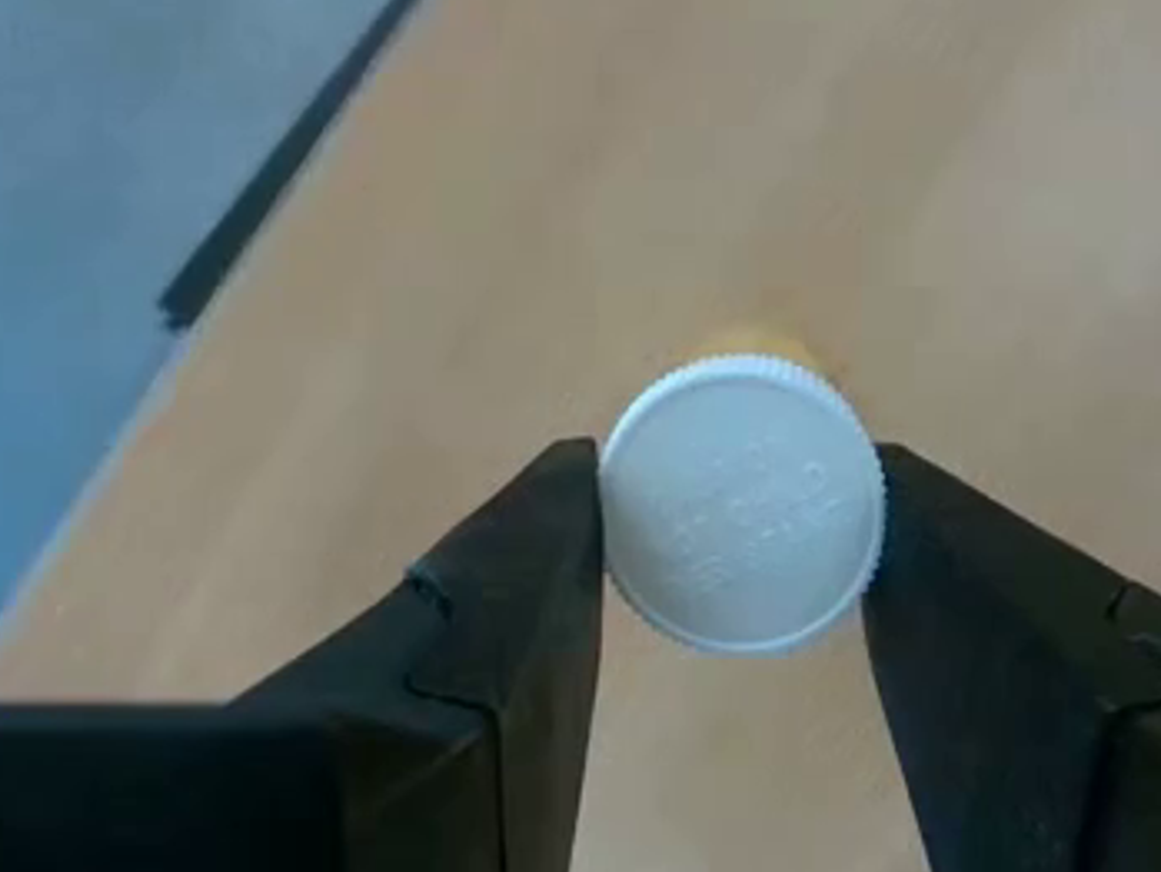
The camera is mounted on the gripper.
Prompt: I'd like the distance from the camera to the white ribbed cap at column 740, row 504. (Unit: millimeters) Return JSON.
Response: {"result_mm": 96}

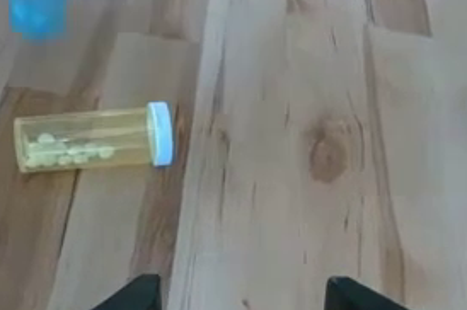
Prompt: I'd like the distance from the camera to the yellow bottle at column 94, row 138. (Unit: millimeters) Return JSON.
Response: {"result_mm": 241}

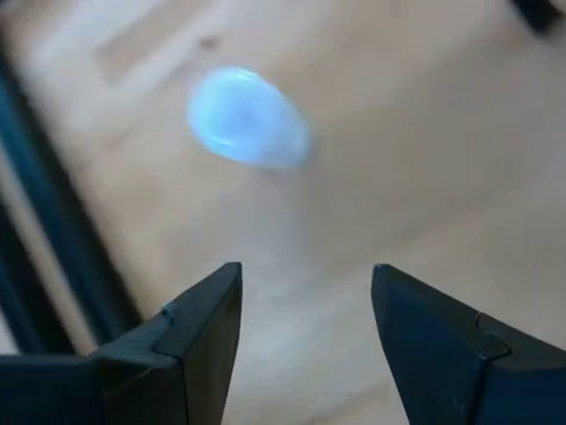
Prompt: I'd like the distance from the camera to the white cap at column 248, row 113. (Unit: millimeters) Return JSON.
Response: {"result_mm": 202}

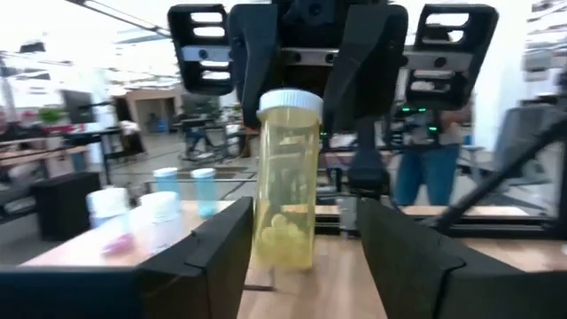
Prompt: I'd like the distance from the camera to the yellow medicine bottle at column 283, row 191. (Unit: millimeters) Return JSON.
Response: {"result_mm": 102}

